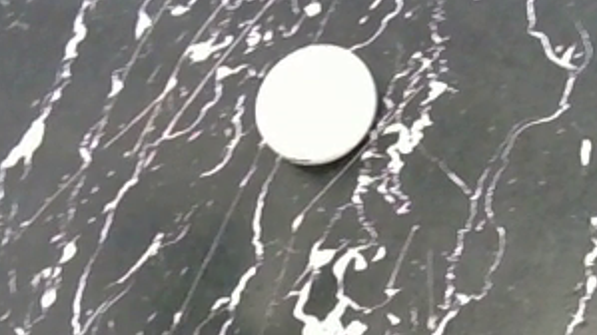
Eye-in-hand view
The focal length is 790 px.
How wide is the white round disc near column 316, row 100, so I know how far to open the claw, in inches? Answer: ~1.9 inches
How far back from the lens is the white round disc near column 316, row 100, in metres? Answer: ~0.313 metres
